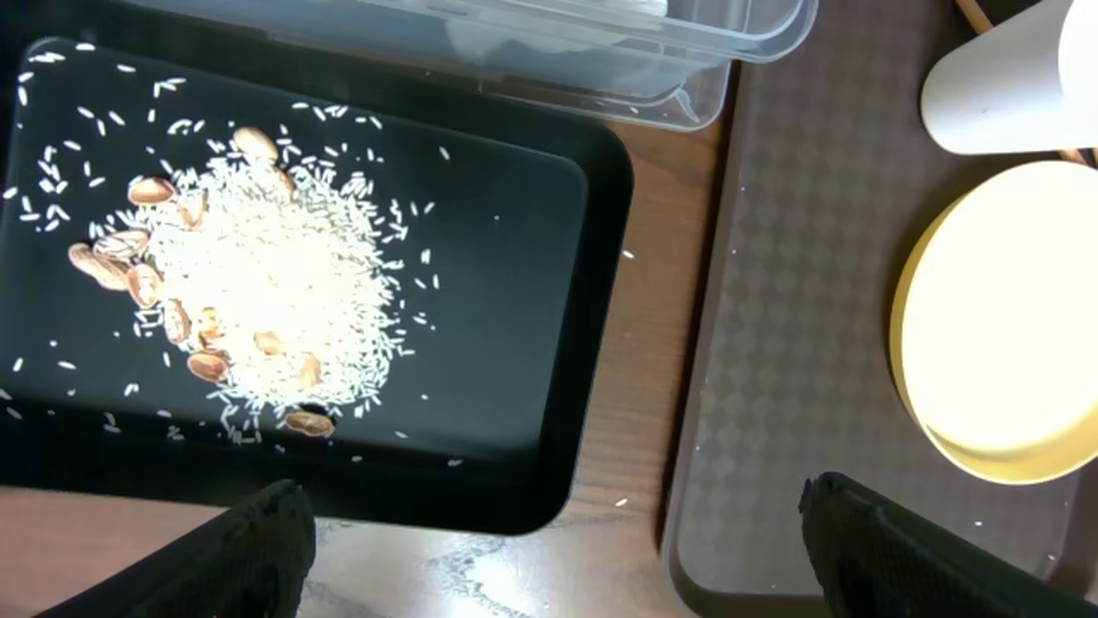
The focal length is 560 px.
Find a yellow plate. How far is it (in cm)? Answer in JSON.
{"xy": [992, 337], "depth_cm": 32.9}
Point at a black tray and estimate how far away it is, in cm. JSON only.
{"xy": [527, 189], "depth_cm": 27.4}
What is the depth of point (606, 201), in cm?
27.3
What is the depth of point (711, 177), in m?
0.294
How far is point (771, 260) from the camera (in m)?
0.301
